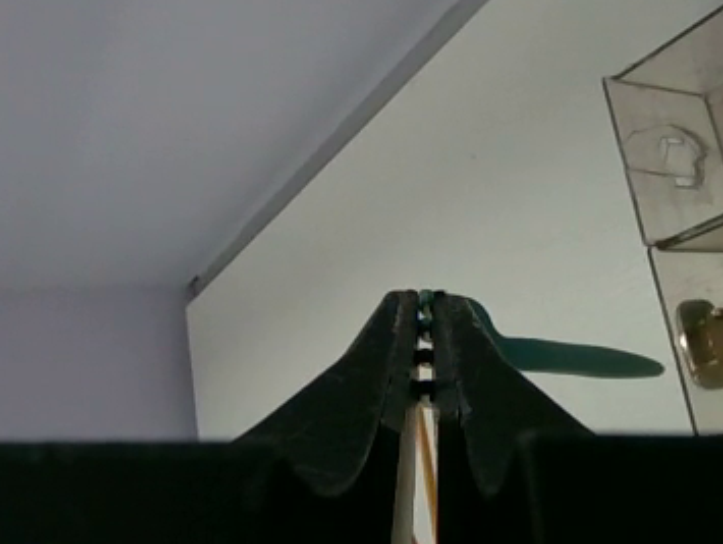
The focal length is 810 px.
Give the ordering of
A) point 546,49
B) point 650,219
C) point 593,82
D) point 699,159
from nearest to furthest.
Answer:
point 650,219 → point 699,159 → point 593,82 → point 546,49

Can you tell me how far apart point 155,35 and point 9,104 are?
15.0 centimetres

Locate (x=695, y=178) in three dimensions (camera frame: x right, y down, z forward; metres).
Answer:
(0.149, -0.042, 0.345)

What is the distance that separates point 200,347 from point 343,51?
544 millimetres

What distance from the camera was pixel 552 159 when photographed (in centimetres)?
46.7

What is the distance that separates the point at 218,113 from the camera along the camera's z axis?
712 millimetres

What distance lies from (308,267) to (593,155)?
0.383m

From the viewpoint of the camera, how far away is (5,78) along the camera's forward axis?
2.012 feet

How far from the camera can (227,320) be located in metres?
0.980

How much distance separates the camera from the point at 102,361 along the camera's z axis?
108.2cm

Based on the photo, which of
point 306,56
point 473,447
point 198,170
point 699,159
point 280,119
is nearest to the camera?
point 473,447

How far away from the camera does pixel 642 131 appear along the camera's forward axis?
1.112 ft

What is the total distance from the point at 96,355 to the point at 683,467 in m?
1.109

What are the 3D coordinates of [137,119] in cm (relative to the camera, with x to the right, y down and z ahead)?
(-19.3, -13.3, 70.1)

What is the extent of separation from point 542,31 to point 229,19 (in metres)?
0.235

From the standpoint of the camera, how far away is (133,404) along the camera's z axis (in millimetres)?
1083

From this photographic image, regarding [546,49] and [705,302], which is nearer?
[705,302]

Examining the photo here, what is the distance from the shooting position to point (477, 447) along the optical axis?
0.255 feet

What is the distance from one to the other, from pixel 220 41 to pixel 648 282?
37.1 centimetres

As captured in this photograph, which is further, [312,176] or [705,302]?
[312,176]

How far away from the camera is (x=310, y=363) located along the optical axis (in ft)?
2.509

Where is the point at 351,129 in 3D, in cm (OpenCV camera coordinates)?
(-0.8, -12.8, 71.5)

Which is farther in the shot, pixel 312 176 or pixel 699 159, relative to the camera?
pixel 312 176
